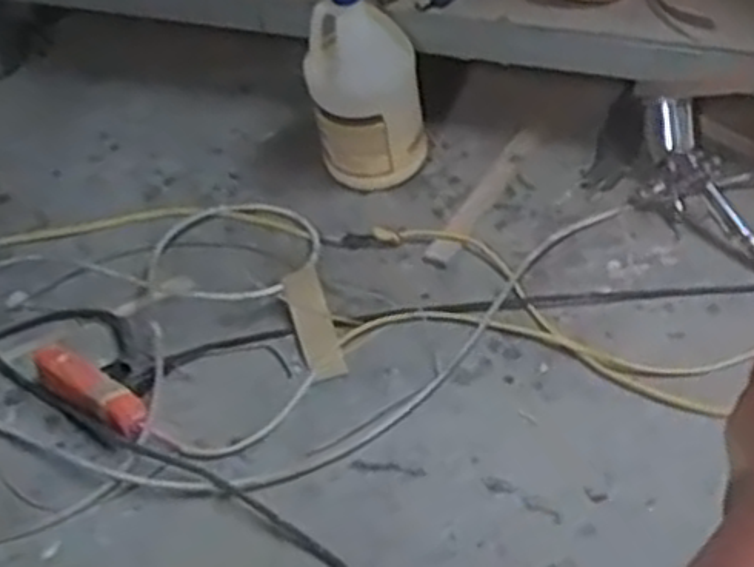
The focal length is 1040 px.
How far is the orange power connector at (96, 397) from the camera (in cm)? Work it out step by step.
Edge pixels: (33, 352), (143, 425)
Physical size ~ 15.5 cm
Size in the image = sqrt((143 - 33)**2 + (425 - 352)**2) = 132 px
Distance = focal length * physical size / size in the image = 1040 * 15.5 / 132 = 122.1 cm
